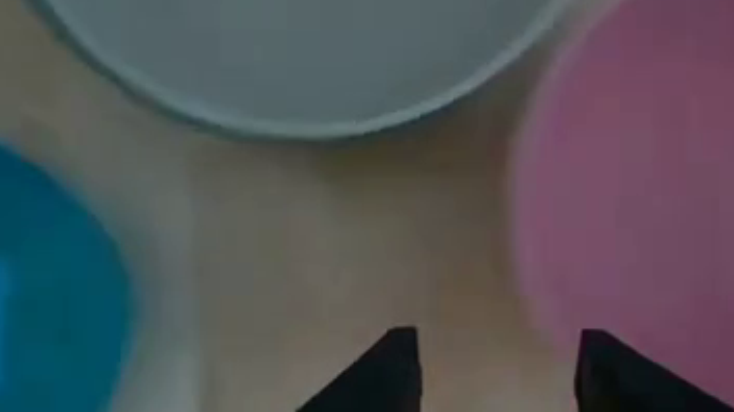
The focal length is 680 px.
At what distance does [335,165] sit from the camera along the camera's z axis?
10.32 inches

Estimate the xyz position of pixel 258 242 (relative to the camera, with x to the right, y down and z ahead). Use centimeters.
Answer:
(-4.0, 1.4, 26.0)

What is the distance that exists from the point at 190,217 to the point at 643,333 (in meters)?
0.174

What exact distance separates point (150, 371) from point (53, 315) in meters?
0.041

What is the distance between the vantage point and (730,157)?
9.39 inches

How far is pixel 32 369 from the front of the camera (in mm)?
254

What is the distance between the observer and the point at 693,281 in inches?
9.38

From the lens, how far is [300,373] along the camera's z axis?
0.844 ft

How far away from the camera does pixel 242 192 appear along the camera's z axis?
26.1 cm

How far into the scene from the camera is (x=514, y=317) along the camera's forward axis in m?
0.259

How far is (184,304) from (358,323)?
0.066 meters

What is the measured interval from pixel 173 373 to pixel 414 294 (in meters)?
0.096

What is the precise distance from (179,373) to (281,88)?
0.371ft

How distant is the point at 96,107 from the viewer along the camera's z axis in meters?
0.262

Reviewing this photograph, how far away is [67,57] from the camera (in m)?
0.263

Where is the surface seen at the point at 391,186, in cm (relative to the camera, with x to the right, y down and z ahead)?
(1.0, -0.7, 26.2)

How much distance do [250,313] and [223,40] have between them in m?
0.100

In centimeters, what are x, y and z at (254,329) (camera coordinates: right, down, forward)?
(-4.2, 4.7, 25.8)
